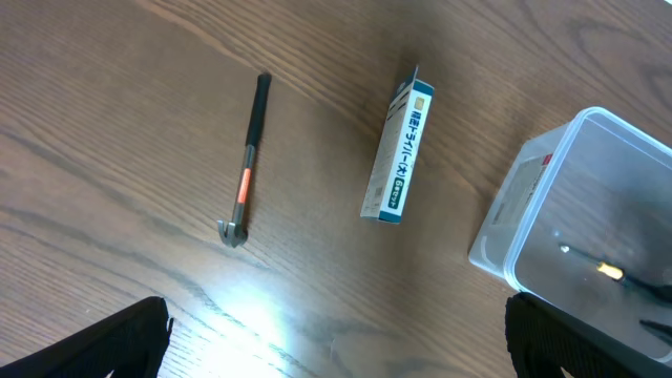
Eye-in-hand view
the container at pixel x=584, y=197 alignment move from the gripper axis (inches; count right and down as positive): (12, 5)
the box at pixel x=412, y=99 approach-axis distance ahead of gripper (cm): 25
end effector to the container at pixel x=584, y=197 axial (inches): 11
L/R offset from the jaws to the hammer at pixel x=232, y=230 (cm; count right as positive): -10
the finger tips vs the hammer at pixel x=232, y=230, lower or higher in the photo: lower
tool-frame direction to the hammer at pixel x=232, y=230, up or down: down
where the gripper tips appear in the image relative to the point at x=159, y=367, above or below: above
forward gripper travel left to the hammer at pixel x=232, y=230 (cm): 19
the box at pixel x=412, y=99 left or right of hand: right
